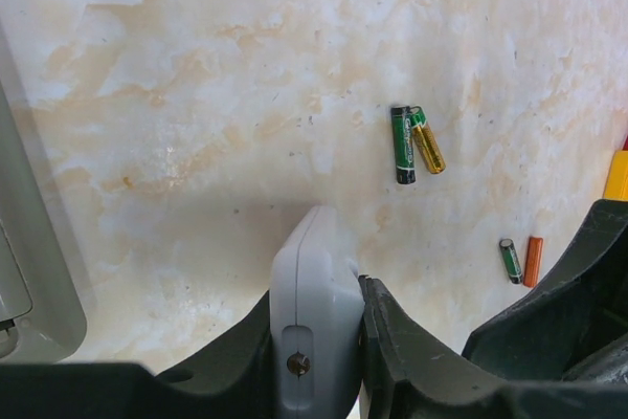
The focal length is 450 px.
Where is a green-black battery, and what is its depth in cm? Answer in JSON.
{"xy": [404, 166], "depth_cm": 25.2}
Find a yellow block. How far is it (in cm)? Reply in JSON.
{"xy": [624, 189], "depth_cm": 47.8}
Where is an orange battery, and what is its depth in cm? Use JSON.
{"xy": [534, 246], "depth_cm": 38.0}
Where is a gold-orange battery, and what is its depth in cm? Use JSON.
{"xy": [423, 136], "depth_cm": 25.8}
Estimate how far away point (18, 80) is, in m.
0.138
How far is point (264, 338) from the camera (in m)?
0.098
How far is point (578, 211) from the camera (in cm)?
44.2
